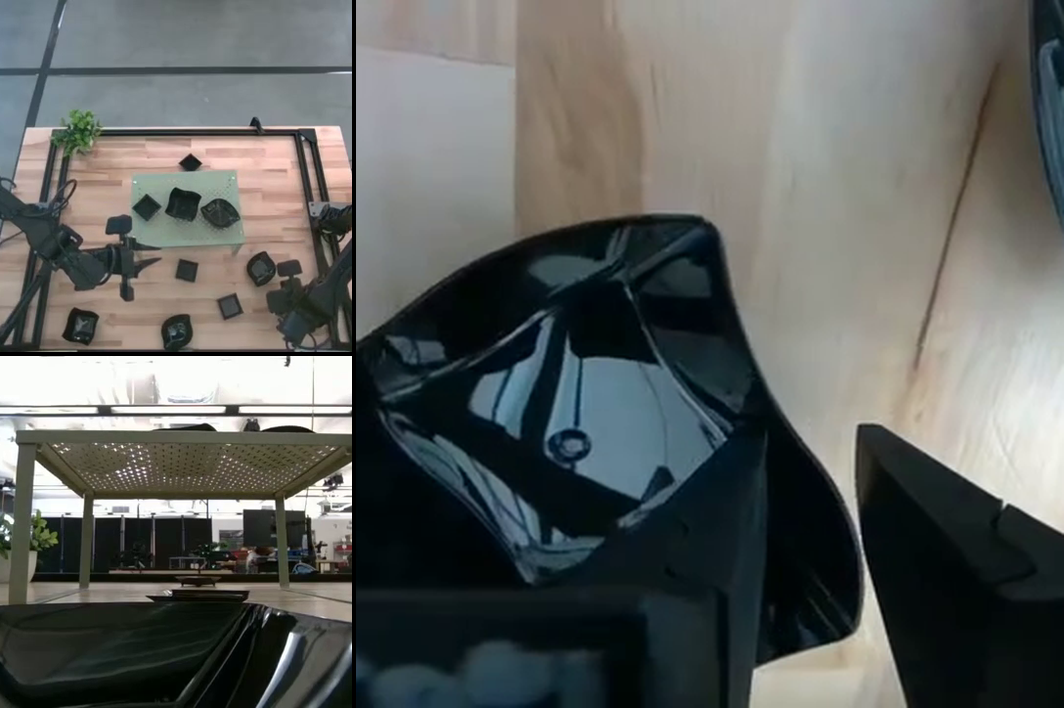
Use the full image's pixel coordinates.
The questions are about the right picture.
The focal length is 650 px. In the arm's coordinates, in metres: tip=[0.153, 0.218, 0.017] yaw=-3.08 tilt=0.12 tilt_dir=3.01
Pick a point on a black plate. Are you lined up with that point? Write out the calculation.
Black plate: at (563, 443)
Going straight down, the gripper lands at: (825, 461)
Gap right in the picture ≈ -0.041 m
Gap up in the picture ≈ 0.010 m
Picture right, in the arm's axes = (cos(yaw), sin(yaw)) = (cos(-3.08), sin(-3.08)) = (-0.998, -0.062)
Picture up, in the arm's axes = (-sin(yaw), cos(yaw)) = (0.062, -0.998)
Move = gap right · picture right + gap up · picture up = -0.041 · (-0.998, -0.062) + 0.010 · (0.062, -0.998) = (0.042, -0.007) m
New position = tip + move = (0.153, 0.218) + (0.042, -0.007) = (0.195, 0.211) m
Length of the move = √(0.042² + (-0.007)²) = 0.043 m
Lined up (within 0.02 m)? 0.043 ≥ 0.02, so no
